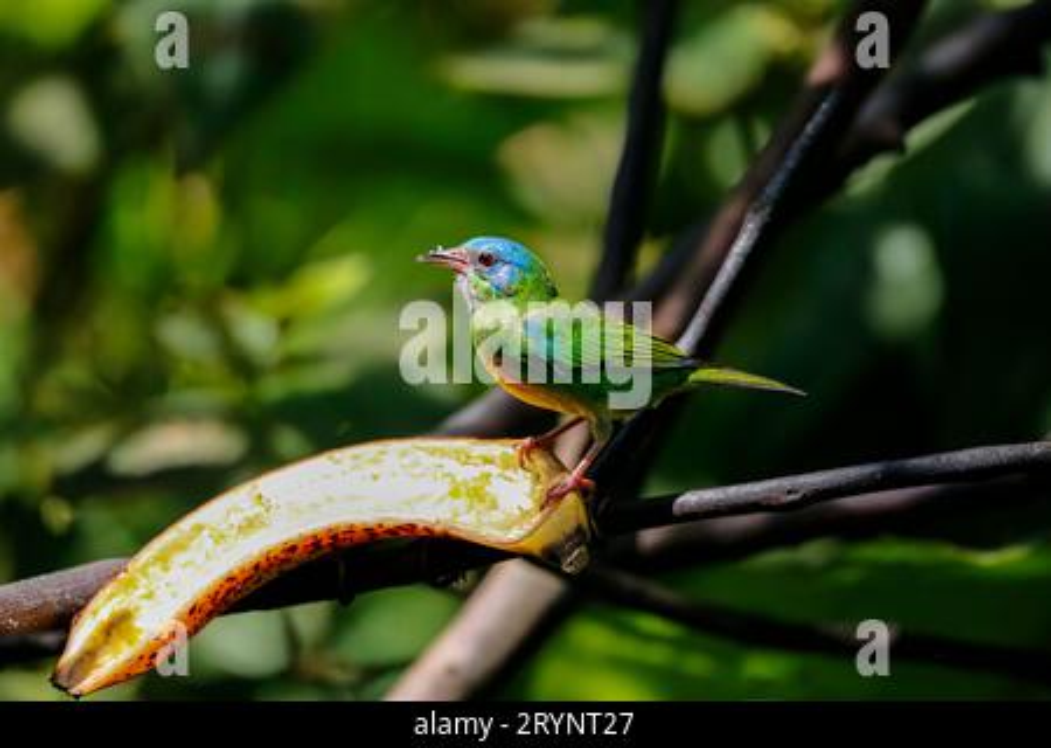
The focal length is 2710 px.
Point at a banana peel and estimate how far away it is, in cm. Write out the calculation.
Position in the image: (318, 529)
Edges: (75, 618), (561, 463)
Size in pixels = sqrt((561 - 75)^2 + (618 - 463)^2) = 510 px
Physical size ≈ 14.9 cm
Depth = focal length * physical size / size in pixels = 2710 * 14.9 / 510 = 79.2 cm
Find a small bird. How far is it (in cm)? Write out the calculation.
Position in the image: (568, 349)
Edges: (419, 260), (797, 391)
Size in pixels = sqrt((797 - 419)^2 + (391 - 260)^2) = 400 px
Physical size ≈ 12.0 cm
Depth = focal length * physical size / size in pixels = 2710 * 12.0 / 400 = 81.3 cm
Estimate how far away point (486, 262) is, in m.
0.838
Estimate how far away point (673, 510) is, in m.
0.768
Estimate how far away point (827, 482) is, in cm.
76.8
